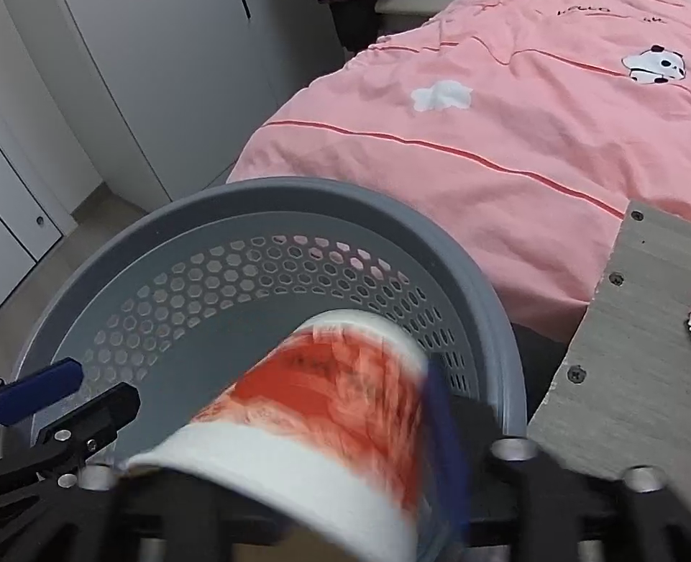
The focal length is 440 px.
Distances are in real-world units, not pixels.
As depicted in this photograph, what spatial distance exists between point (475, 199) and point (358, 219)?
167mm

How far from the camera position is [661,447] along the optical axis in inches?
5.33

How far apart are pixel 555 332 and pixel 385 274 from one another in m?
0.17

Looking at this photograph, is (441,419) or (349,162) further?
(349,162)

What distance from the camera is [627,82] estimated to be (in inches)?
15.60

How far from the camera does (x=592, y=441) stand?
0.15m

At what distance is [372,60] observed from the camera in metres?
0.62

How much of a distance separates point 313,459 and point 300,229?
0.20m

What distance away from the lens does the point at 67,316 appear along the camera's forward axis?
0.762 feet

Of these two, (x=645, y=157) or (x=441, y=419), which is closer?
(x=441, y=419)

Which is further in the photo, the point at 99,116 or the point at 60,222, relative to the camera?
the point at 60,222

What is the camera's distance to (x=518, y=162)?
0.36 meters

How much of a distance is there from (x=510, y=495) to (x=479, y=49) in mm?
569

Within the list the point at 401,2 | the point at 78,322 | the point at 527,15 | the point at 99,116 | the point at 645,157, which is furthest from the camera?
the point at 99,116

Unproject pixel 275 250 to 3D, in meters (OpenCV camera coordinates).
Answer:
(-0.045, -0.019, 0.280)

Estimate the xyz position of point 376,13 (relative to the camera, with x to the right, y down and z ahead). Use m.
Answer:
(0.077, -0.740, 1.063)

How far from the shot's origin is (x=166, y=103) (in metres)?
1.10

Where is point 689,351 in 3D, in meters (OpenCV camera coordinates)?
(0.154, 0.035, 0.154)

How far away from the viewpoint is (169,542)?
0.06 meters

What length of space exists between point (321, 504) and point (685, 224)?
9.40 inches

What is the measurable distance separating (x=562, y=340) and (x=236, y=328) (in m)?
0.25

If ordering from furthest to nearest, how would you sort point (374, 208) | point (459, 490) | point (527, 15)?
point (527, 15) > point (374, 208) > point (459, 490)

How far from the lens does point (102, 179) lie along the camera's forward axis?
5.059ft
